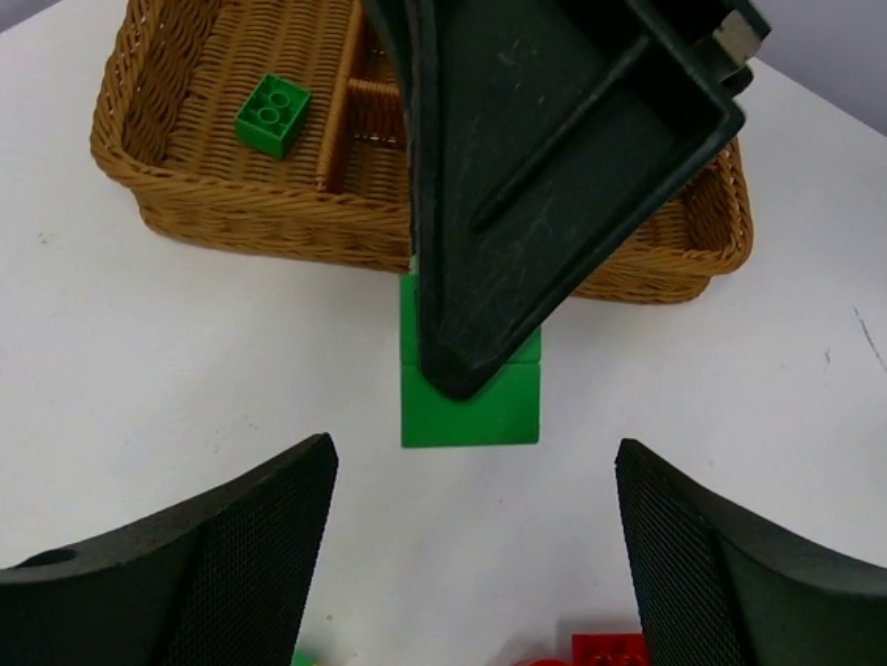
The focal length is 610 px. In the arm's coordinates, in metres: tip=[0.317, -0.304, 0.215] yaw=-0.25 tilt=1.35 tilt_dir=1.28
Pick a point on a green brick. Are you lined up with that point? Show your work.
Green brick: at (501, 414)
Where the gripper would land if it went straight down: (472, 450)
Error right in the image ≈ 0.004 m
Error up in the image ≈ 0.002 m
Image right, in the arm's axes = (cos(yaw), sin(yaw)) = (cos(-0.25), sin(-0.25)) = (0.969, -0.247)
Image up, in the arm's axes = (-sin(yaw), cos(yaw)) = (0.247, 0.969)
Move = error right · image right + error up · image up = 0.004 · (0.969, -0.247) + 0.002 · (0.247, 0.969) = (0.004, 0.001) m
Goal = tip + move = (0.317, -0.304) + (0.004, 0.001) = (0.321, -0.303) m
Length of the move = √(0.004² + 0.001²) = 0.004 m
Lined up (within 0.02 m)? 0.004 < 0.02, so yes
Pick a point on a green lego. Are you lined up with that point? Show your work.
Green lego: at (272, 116)
Where the gripper would land if it went straight down: (472, 450)
Error right in the image ≈ -0.117 m
Error up in the image ≈ 0.275 m
Image right, in the arm's axes = (cos(yaw), sin(yaw)) = (cos(-0.25), sin(-0.25)) = (0.969, -0.247)
Image up, in the arm's axes = (-sin(yaw), cos(yaw)) = (0.247, 0.969)
Move = error right · image right + error up · image up = -0.117 · (0.969, -0.247) + 0.275 · (0.247, 0.969) = (-0.045, 0.295) m
Goal = tip + move = (0.317, -0.304) + (-0.045, 0.295) = (0.272, -0.009) m
Length of the move = √((-0.045)² + 0.295²) = 0.298 m
Lined up (within 0.02 m)? 0.298 ≥ 0.02, so no
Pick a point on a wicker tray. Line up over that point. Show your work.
Wicker tray: at (189, 58)
Where the gripper would land if it went straight down: (472, 450)
Error right in the image ≈ -0.179 m
Error up in the image ≈ 0.323 m
Image right, in the arm's axes = (cos(yaw), sin(yaw)) = (cos(-0.25), sin(-0.25)) = (0.969, -0.247)
Image up, in the arm's axes = (-sin(yaw), cos(yaw)) = (0.247, 0.969)
Move = error right · image right + error up · image up = -0.179 · (0.969, -0.247) + 0.323 · (0.247, 0.969) = (-0.094, 0.357) m
Goal = tip + move = (0.317, -0.304) + (-0.094, 0.357) = (0.223, 0.053) m
Length of the move = √((-0.094)² + 0.357²) = 0.369 m
Already lined up (within 0.02 m)? 0.369 ≥ 0.02, so no
